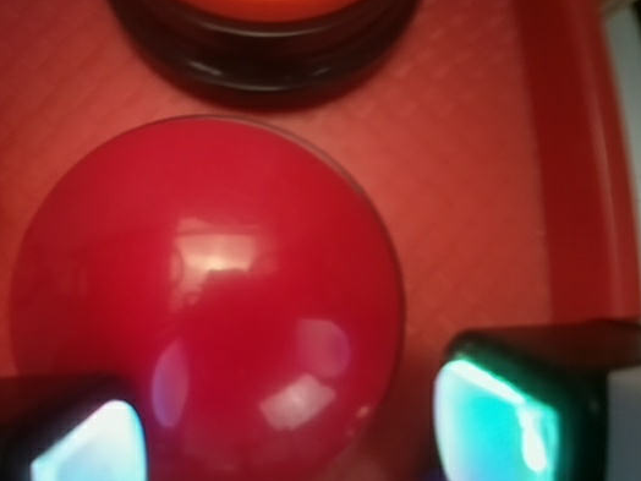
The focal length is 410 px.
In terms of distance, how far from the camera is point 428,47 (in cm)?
12.1

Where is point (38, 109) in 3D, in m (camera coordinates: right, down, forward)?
(-0.073, -0.034, 0.097)

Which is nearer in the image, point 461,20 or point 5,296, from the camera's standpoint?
point 5,296

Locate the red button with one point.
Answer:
(208, 317)

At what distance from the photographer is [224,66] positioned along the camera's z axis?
0.095 metres

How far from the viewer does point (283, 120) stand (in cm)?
10.9

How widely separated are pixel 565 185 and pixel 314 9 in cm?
8.1

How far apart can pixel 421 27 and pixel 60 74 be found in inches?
4.05

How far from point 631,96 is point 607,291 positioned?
0.087 metres

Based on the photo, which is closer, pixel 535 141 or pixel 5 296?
pixel 5 296

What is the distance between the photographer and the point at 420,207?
114 millimetres

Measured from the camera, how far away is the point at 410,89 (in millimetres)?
118

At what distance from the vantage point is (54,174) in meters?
0.096

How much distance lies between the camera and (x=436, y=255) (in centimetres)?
11.3

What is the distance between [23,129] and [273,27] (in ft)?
0.227

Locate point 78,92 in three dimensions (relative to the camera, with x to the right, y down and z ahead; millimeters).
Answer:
(-63, -39, 100)

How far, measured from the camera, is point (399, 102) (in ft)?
0.383
